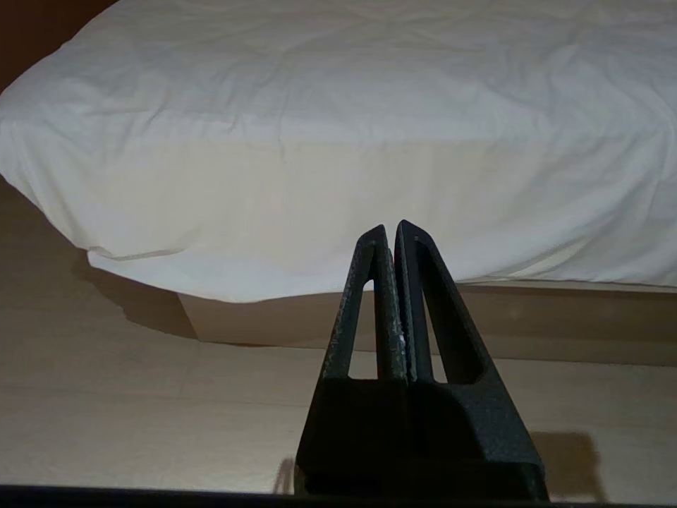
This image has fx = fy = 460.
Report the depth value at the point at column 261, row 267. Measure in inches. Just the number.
26.1

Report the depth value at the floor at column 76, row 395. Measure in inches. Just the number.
36.3

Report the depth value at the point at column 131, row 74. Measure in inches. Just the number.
23.5

